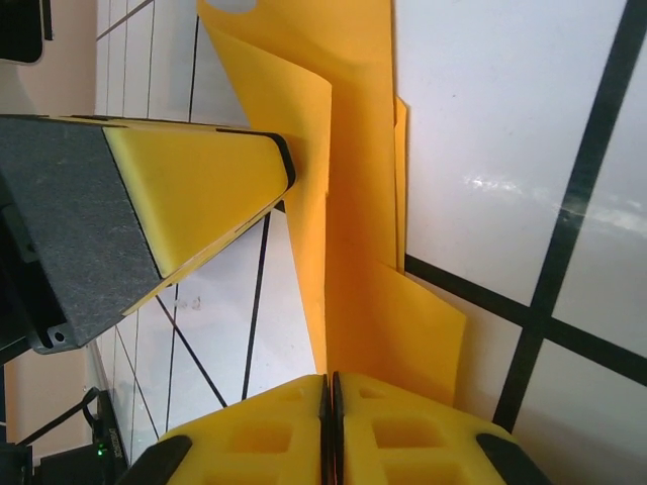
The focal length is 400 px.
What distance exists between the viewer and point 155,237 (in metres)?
0.09

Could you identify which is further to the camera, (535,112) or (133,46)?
(133,46)

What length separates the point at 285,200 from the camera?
0.12m

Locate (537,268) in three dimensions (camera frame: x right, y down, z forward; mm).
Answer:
(37, 4, 69)

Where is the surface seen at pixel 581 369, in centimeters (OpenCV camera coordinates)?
(4.2, 2.0, 6.4)

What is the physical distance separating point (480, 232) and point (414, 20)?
0.05 meters

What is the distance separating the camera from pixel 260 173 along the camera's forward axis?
102 millimetres

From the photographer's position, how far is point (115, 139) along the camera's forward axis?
0.09m

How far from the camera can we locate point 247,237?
16.1cm

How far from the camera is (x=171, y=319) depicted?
0.25 meters

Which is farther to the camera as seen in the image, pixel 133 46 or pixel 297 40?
pixel 133 46

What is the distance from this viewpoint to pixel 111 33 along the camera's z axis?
41.7 cm

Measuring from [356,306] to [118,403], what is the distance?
1.399ft

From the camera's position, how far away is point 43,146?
87 mm

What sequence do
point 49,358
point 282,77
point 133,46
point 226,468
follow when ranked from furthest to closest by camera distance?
point 49,358 → point 133,46 → point 282,77 → point 226,468

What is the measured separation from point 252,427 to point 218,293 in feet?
0.40

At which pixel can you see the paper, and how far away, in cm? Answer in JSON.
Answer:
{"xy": [359, 202], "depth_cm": 10.1}

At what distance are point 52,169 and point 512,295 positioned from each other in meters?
0.10
